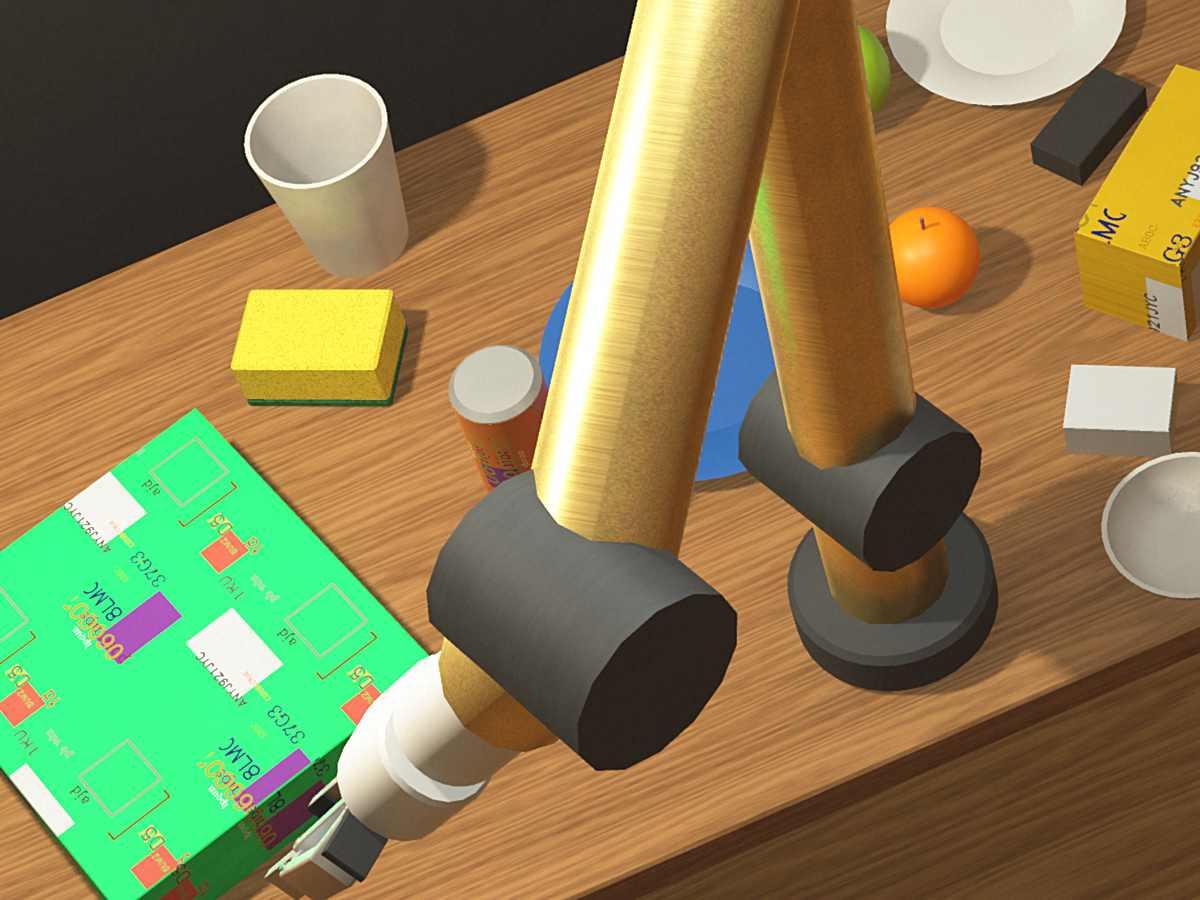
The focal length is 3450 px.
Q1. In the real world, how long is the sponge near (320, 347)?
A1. approx. 0.3 feet

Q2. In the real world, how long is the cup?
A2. approx. 0.4 feet

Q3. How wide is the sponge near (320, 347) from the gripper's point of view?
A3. approx. 0.2 feet

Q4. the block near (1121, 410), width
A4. approx. 0.2 feet

